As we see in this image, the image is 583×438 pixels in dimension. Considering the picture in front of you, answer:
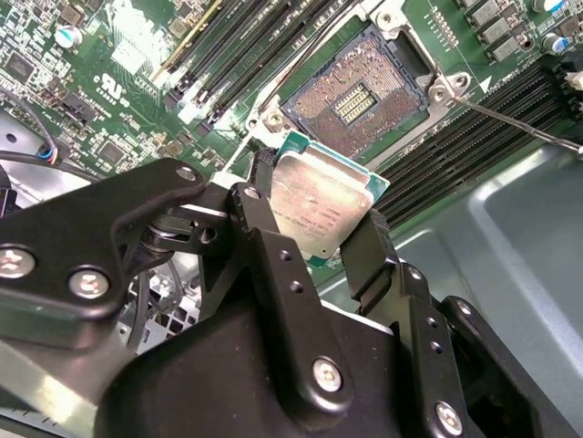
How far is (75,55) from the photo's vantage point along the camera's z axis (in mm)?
178

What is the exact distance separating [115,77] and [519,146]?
22.2 cm

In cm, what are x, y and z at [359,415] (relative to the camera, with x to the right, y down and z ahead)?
(1.3, 3.7, 6.6)

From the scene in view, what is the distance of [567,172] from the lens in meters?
0.188

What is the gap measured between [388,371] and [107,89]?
0.620 feet

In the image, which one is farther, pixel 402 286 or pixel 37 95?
pixel 37 95

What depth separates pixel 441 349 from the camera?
0.088 meters

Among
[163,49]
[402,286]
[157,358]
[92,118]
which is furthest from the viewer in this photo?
[92,118]

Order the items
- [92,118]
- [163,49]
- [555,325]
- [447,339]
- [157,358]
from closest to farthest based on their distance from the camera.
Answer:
[157,358] → [447,339] → [555,325] → [163,49] → [92,118]

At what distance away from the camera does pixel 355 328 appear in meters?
0.087

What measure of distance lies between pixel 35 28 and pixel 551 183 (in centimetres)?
27.2

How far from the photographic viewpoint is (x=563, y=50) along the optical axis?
170mm

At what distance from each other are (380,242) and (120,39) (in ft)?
0.510

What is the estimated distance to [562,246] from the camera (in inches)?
6.48

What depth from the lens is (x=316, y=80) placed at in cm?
18.1

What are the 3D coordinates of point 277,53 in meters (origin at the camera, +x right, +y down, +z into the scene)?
(-0.006, -0.079, 0.174)

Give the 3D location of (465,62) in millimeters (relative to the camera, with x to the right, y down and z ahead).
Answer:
(87, -76, 177)

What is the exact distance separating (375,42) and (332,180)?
7.8 centimetres

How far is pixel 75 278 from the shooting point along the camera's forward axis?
0.063m

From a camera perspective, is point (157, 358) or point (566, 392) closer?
point (157, 358)

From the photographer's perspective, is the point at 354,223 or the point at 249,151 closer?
the point at 354,223

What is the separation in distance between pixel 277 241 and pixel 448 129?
0.147 meters

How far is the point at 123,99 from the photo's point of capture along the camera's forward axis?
19.1 cm
